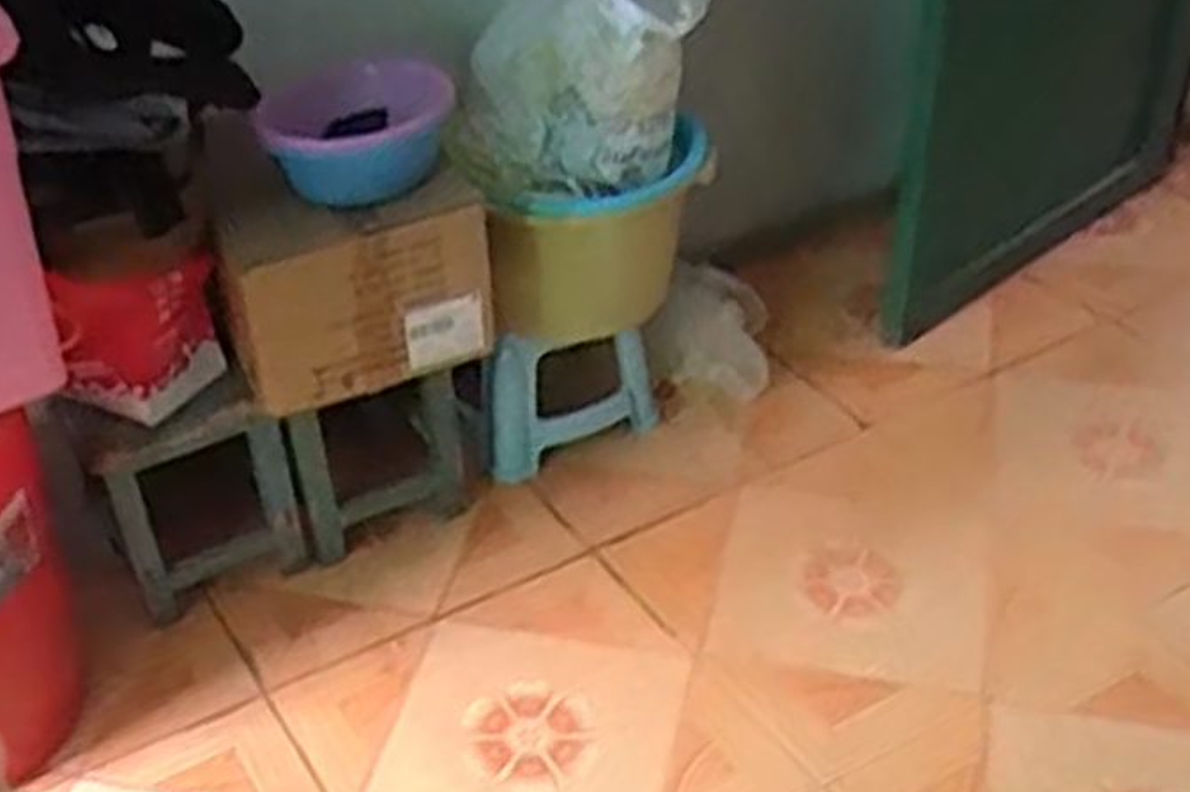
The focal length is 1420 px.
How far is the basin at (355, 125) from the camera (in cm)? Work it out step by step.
Edge pixels: (255, 114), (453, 114)
True span ≈ 21.9 cm
Apparent span = 453 - 255 = 198 px
Depth = focal length × true span / apparent span = 1420 × 21.9 / 198 = 157.1 cm
